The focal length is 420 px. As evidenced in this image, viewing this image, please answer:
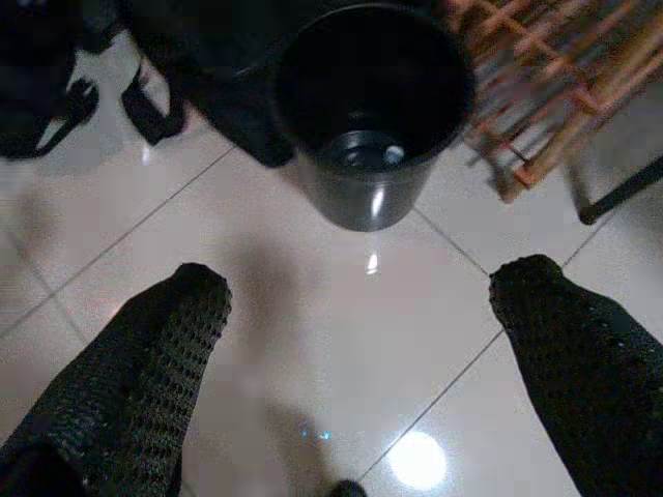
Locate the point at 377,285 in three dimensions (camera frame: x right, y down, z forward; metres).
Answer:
(0.077, 0.071, 0.689)

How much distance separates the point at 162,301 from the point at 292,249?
638 millimetres

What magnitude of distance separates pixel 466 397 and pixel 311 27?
0.572 meters

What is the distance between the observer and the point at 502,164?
2.408 feet

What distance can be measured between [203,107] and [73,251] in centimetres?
35.1

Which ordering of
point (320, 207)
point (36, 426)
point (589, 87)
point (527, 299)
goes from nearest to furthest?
point (36, 426), point (527, 299), point (589, 87), point (320, 207)

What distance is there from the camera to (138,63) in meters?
0.858

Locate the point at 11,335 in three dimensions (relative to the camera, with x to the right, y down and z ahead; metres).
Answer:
(-0.540, 0.159, 0.697)

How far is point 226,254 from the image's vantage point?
720 millimetres

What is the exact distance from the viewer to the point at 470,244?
69.7cm

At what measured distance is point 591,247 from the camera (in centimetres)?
68.1

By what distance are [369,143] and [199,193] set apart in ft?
1.058

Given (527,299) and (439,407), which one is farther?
(439,407)

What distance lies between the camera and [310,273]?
0.701m

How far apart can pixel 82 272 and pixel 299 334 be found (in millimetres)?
406

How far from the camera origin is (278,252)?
71.5cm

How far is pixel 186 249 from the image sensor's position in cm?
72.7

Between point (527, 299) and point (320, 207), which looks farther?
point (320, 207)

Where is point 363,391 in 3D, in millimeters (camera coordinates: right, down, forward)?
(50, 232, 642)

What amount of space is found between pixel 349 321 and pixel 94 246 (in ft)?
1.565

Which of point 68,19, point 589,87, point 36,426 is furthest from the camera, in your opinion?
point 68,19

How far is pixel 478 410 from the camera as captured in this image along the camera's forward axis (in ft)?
2.046

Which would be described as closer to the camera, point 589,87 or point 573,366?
point 573,366
